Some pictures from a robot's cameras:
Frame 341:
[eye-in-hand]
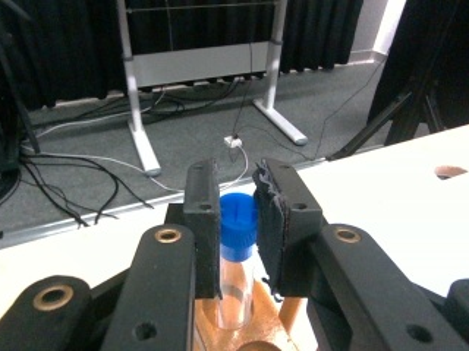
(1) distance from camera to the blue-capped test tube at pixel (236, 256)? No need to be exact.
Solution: roughly 9 centimetres
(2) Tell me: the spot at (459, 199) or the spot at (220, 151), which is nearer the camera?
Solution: the spot at (459, 199)
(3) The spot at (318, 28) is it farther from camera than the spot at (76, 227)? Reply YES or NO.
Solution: YES
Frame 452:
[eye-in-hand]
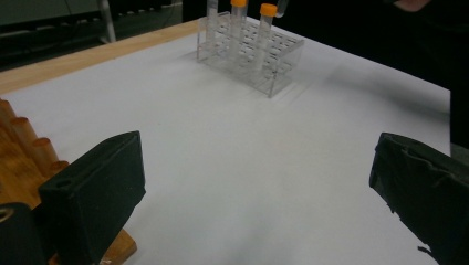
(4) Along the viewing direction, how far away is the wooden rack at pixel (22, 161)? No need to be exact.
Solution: roughly 21 centimetres
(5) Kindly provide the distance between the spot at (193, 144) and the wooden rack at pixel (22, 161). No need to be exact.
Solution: roughly 16 centimetres
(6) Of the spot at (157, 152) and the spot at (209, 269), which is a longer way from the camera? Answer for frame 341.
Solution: the spot at (157, 152)
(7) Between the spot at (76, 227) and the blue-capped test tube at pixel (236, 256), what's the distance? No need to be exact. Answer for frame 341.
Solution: roughly 113 centimetres
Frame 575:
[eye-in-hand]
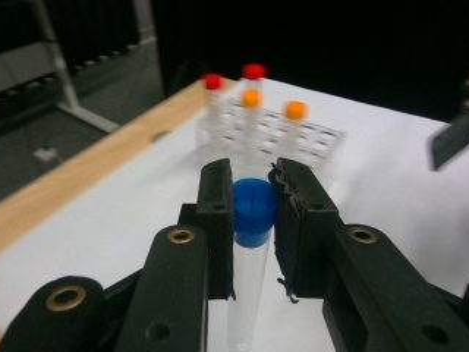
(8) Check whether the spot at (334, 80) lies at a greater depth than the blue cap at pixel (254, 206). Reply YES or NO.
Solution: YES
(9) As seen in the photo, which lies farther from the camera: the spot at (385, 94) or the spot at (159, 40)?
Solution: the spot at (159, 40)
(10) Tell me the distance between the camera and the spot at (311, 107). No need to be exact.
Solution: roughly 55 centimetres
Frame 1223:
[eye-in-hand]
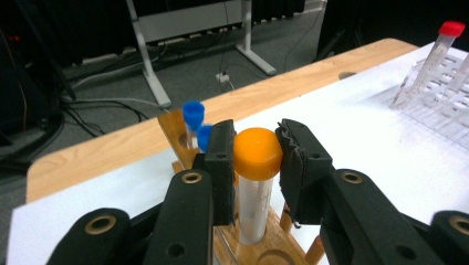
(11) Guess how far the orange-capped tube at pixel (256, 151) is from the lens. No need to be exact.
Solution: roughly 9 centimetres
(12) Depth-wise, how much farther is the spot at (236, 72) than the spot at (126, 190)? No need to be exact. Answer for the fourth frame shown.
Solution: roughly 136 centimetres
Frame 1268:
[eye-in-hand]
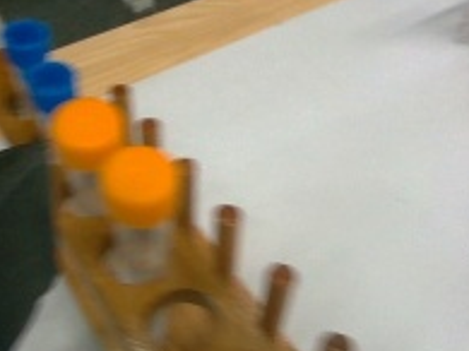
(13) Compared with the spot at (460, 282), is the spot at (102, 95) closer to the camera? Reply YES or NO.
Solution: NO
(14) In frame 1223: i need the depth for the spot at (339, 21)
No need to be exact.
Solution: roughly 137 centimetres
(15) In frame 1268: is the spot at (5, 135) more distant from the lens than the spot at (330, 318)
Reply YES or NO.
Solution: NO
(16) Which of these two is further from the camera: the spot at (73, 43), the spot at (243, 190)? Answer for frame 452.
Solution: the spot at (73, 43)
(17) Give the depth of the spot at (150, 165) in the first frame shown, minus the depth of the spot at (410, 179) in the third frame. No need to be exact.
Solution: 91 centimetres
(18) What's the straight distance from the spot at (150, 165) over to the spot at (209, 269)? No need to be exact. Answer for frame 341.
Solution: roughly 129 centimetres
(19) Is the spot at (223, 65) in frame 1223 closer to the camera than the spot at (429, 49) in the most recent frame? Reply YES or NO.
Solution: NO
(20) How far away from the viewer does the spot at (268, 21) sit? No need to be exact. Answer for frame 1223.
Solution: roughly 232 centimetres
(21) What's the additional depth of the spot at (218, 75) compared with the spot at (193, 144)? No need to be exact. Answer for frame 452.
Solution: roughly 12 centimetres
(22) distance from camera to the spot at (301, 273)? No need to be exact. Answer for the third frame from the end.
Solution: roughly 8 centimetres
